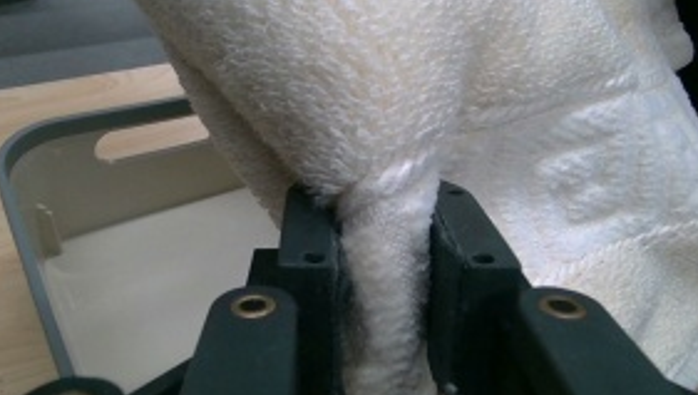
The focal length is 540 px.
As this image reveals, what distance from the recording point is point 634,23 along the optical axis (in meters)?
0.154

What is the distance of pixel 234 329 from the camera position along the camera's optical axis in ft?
0.211

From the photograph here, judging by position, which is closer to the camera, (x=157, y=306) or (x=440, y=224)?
(x=440, y=224)

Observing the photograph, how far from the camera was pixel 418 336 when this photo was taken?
0.090m

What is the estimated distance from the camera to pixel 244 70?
80 mm

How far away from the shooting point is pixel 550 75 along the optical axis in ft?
0.362

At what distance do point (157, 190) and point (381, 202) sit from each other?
302 mm

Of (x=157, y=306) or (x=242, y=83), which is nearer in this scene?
(x=242, y=83)

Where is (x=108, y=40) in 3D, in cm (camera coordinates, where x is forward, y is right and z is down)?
(155.9, -71.9, -46.7)

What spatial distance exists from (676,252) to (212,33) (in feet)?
0.405

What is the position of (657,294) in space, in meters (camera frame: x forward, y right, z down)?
(0.135, 0.075, 0.024)

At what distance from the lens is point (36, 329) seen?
29.2 cm

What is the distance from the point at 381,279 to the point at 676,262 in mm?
93

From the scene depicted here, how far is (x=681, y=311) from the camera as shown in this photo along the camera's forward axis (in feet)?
0.466

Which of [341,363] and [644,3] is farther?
[644,3]

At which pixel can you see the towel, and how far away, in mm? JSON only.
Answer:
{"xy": [383, 291], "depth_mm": 87}

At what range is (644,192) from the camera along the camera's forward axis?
5.09 inches
